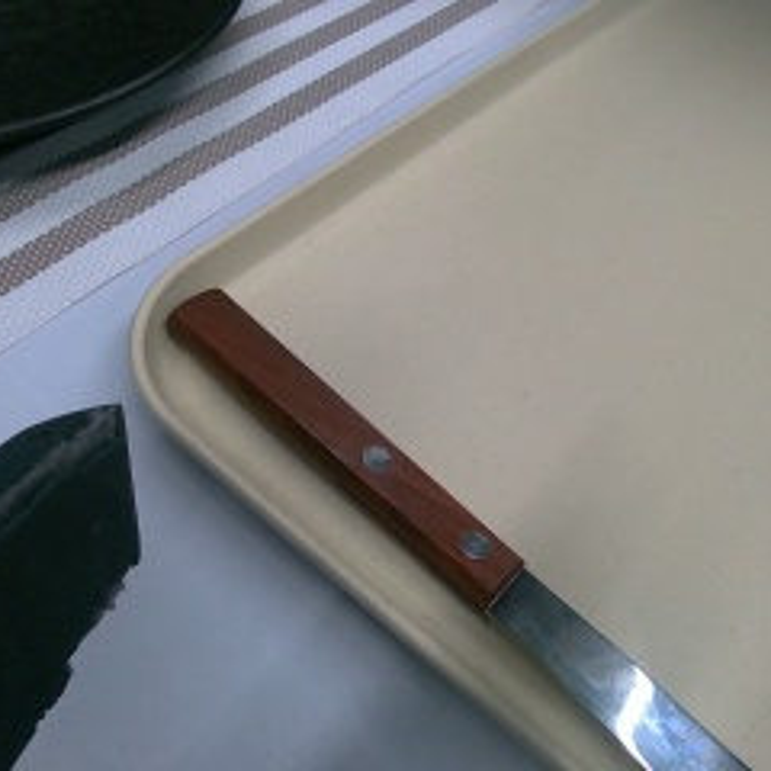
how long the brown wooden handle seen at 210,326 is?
Approximately 9.8 centimetres
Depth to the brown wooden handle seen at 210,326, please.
Approximately 16.4 centimetres
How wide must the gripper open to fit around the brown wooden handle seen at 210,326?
Approximately 1.3 centimetres
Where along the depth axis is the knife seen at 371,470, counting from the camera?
Approximately 14.8 centimetres
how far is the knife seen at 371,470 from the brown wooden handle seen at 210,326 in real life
Approximately 5.3 centimetres
